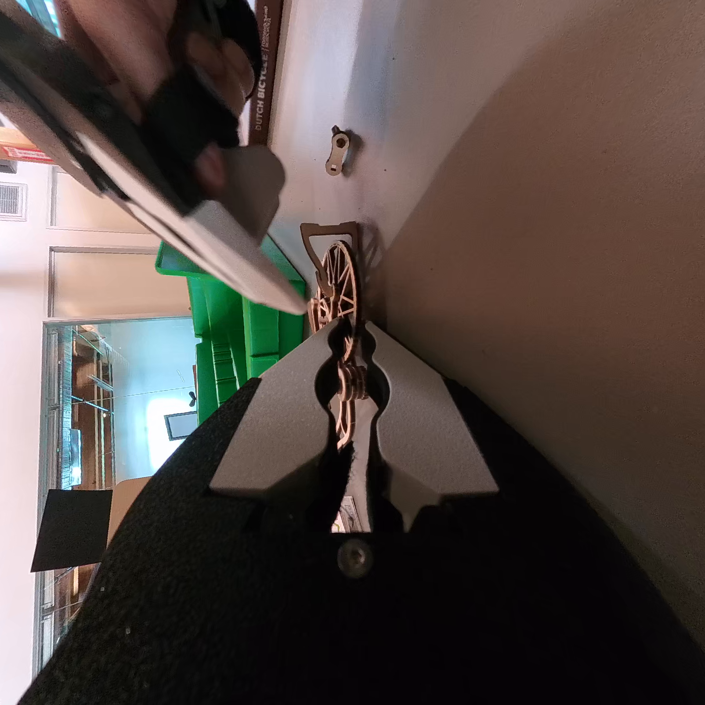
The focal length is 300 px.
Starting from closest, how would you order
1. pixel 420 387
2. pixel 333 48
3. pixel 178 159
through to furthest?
pixel 420 387 < pixel 178 159 < pixel 333 48

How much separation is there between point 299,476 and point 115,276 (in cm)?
476.7

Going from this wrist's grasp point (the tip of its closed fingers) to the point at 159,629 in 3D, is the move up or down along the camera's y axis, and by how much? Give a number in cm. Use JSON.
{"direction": "down", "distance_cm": 5.4}

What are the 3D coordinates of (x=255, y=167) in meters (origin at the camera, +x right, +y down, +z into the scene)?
(-0.045, -0.085, 0.137)

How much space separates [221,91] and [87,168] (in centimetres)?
6.8

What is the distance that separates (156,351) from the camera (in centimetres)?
361.7

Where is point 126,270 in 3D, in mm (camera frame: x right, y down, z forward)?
(-2864, -1037, 3754)

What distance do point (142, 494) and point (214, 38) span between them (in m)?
0.184

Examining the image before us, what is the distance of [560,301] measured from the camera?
69mm

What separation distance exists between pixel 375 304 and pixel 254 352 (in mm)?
129

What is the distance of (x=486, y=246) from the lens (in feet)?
0.281

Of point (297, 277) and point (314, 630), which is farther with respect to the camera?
point (297, 277)

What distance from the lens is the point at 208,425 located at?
79mm

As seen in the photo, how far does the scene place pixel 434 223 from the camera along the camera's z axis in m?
0.103

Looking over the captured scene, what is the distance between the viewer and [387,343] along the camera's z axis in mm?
113

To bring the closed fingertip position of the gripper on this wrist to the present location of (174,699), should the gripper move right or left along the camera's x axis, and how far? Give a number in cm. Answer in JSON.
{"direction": "left", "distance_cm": 2.2}

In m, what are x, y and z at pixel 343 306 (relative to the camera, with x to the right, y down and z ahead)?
(-0.005, -0.024, 0.151)

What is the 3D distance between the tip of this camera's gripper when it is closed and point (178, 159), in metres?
0.097

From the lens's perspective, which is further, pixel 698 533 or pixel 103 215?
pixel 103 215

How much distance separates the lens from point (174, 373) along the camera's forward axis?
3.607 metres

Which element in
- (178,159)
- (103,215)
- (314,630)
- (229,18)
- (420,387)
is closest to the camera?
(314,630)

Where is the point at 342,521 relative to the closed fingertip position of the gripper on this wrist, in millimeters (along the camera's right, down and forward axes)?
(-7, 132, 52)

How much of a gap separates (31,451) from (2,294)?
5.675 feet

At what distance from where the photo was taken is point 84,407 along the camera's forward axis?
337.6 cm

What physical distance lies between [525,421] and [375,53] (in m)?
0.156

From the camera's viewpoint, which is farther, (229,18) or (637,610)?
(229,18)

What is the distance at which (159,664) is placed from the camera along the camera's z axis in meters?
0.039
